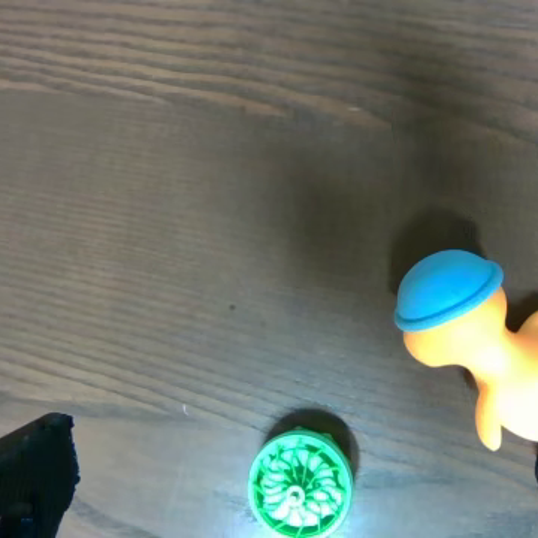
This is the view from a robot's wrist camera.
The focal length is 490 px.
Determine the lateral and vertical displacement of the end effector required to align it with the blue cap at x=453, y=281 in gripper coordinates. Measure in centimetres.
6.8 cm right, 2.6 cm down
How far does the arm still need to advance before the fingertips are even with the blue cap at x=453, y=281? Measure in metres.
roughly 0.119 m
